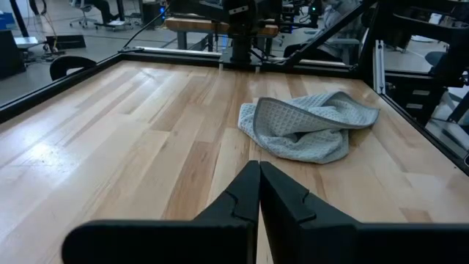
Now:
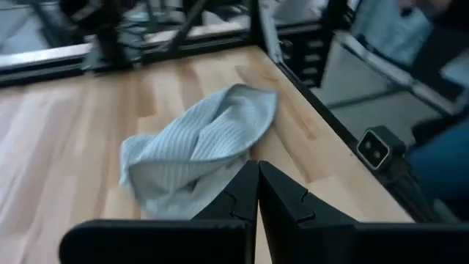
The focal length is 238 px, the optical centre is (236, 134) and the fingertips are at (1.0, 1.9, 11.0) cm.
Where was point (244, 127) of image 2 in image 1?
[346, 117]
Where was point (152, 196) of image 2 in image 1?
[264, 134]
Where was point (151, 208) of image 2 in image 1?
[263, 139]
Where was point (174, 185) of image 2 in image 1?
[283, 132]
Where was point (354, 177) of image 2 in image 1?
[457, 184]
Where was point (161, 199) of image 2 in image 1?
[271, 138]
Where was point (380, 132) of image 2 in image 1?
out of view
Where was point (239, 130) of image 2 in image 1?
[343, 115]
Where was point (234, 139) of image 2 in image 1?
[339, 119]
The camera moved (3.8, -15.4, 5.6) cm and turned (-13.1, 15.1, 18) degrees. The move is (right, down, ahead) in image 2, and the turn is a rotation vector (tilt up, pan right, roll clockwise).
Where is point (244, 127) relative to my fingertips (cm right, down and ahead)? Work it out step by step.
Match in image 1: (346, 117)
Lens distortion: small
Without the rotation = (346, 117) rotated by (13.1, -15.1, -18) degrees = (263, 41)
Shift in y = 41 - 127 = -86 px
Pixels from centre = 41 - 134 = -93 px
Depth = (focal length * move down - pixels from centre * move ahead) / shift = (238 * (-15.4) - (-93) * 5.6) / (-86) = (-3665.2 - (-520.8)) / (-86) = -3144.4 / (-86) = 36.6 cm
Right of the camera = (x - centre x) * depth / focal length = (244 - 236) * 36.6 / 238 = 1.2 cm
Down from the camera = (y - centre y) * depth / focal length = (127 - 134) * 36.6 / 238 = -1.1 cm
From the fingertips = (right, down, depth) - fingertips = (1.2, -1.1, 36.6) - (1.0, 1.9, 11.0) = (0.2, -3.0, 25.6) cm
Would the fingertips close on that exact spot? no
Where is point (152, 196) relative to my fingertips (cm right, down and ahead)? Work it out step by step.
Match in image 1: (264, 134)
Lens distortion: small
Without the rotation = (264, 134) rotated by (13.1, -15.1, -18) degrees = (191, 80)
Shift in y = 80 - 196 = -116 px
Pixels from centre = 80 - 134 = -54 px
Depth = (focal length * move down - pixels from centre * move ahead) / shift = (238 * (-15.4) - (-54) * 5.6) / (-116) = (-3665.2 - (-302.4)) / (-116) = -3362.8 / (-116) = 29.0 cm
Right of the camera = (x - centre x) * depth / focal length = (152 - 236) * 29.0 / 238 = -10.2 cm
Down from the camera = (y - centre y) * depth / focal length = (196 - 134) * 29.0 / 238 = 7.6 cm
From the fingertips = (right, down, depth) - fingertips = (-10.2, 7.6, 29.0) - (1.0, 1.9, 11.0) = (-11.2, 5.7, 18.0) cm
Would the fingertips close on that exact spot? no
